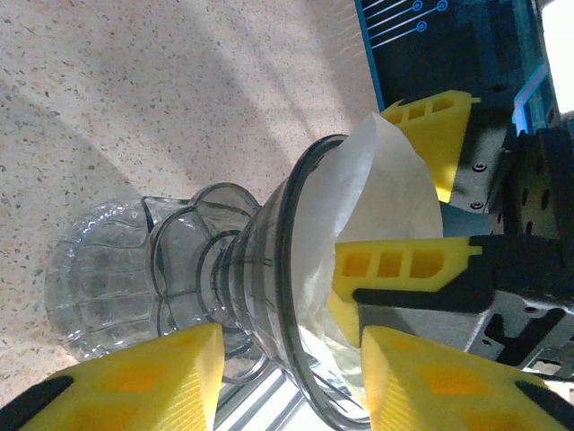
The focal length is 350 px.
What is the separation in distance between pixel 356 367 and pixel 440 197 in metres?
0.11

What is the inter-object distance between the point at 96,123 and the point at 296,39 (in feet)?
1.01

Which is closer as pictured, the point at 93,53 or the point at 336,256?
the point at 336,256

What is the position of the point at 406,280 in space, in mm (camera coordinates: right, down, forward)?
(36, 20, 105)

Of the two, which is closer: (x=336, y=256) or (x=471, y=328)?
(x=471, y=328)

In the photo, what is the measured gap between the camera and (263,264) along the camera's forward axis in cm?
10.0

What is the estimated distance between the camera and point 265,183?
14.09 inches

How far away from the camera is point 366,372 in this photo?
8.7 cm

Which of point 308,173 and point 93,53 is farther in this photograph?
point 93,53

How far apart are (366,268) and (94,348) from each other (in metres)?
0.16

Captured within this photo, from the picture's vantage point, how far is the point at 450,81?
62.0 cm

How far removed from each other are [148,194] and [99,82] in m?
0.08

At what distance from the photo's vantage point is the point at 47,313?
0.628ft

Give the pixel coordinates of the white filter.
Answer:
[359, 206]

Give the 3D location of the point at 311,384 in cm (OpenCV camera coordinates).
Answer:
(0.7, 4.5, 9.1)

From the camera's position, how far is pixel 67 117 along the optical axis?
215mm

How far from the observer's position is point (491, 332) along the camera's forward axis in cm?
10.7

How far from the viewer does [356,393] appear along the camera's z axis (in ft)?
0.36
